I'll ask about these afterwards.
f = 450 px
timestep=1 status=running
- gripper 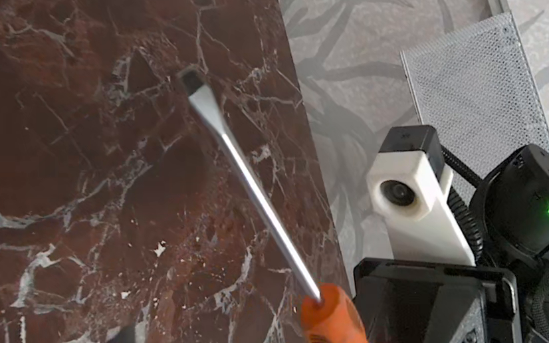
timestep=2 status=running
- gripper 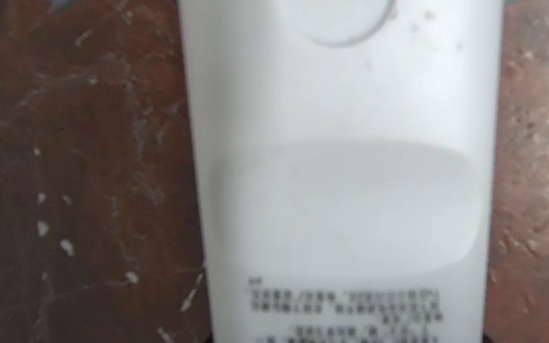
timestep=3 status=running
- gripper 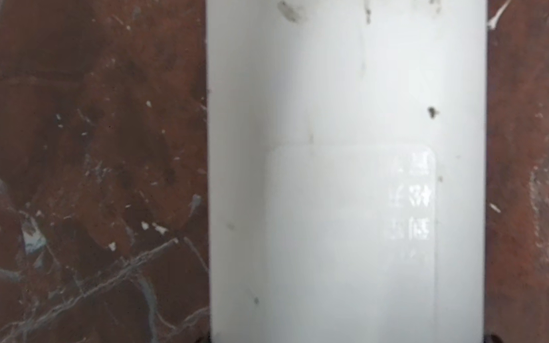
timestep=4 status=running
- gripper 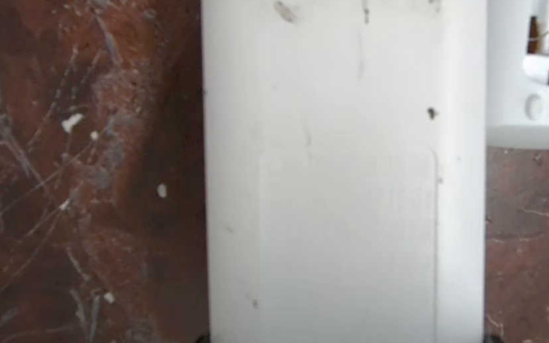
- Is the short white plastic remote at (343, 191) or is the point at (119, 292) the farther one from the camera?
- The point at (119, 292) is further.
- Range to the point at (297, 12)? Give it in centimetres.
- It's 7.6 cm away.
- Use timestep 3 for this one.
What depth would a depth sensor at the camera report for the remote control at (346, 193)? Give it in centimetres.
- Roughly 8.1 cm.
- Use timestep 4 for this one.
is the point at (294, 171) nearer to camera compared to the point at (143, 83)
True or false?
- True.
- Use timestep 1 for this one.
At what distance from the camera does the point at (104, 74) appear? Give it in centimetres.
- Maybe 42.1 cm.
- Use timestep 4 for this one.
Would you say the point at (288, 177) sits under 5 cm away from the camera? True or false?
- False.
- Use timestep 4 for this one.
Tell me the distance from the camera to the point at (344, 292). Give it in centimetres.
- Estimated at 8.3 cm.
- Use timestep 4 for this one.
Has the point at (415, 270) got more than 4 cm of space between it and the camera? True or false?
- True.
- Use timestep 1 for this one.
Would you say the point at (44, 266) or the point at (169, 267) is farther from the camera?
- The point at (169, 267) is the farther one.
